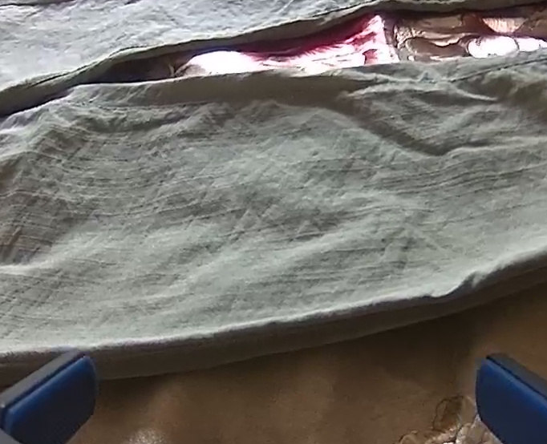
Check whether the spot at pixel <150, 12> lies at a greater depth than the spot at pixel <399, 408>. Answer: yes
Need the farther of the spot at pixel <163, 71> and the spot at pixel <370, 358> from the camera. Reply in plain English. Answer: Looks like the spot at pixel <163, 71>.
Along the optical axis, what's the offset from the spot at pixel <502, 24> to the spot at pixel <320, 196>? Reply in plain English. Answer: -10.3 centimeters.
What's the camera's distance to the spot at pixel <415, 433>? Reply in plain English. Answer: About 16.4 centimeters.
